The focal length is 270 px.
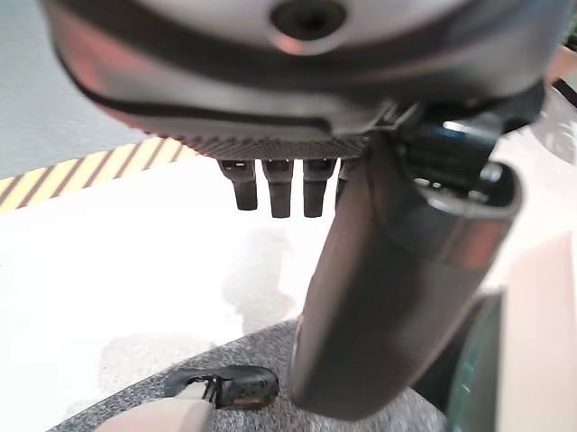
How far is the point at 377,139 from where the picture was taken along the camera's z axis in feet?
0.210

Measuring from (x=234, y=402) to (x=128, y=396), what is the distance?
203mm

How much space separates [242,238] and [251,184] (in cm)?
50.9

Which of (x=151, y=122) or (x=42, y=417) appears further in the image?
(x=42, y=417)

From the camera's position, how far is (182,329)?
0.563 meters

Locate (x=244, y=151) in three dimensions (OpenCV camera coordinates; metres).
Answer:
(-0.016, -0.023, 0.081)

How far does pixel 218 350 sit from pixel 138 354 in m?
0.151

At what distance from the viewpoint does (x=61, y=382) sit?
50.3cm

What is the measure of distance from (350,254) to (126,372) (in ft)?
2.065

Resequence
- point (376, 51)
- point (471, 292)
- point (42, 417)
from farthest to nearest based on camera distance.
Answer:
point (42, 417) → point (471, 292) → point (376, 51)

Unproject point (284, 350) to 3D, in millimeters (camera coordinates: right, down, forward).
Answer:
(-33, 253, 579)

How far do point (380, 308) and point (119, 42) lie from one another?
0.076 m

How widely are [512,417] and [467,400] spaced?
3.7cm

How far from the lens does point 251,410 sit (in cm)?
52.4

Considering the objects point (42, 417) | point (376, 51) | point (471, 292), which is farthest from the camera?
point (42, 417)

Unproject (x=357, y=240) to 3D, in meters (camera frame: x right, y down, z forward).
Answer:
(0.014, 0.003, 0.067)

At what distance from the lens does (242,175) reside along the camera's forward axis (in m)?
0.137

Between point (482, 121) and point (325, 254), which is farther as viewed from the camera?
point (325, 254)

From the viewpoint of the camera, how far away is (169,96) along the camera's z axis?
0.174ft

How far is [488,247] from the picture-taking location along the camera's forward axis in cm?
5.8

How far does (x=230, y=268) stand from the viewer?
619 mm

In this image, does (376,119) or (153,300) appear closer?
(376,119)

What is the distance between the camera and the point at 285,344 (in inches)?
23.00
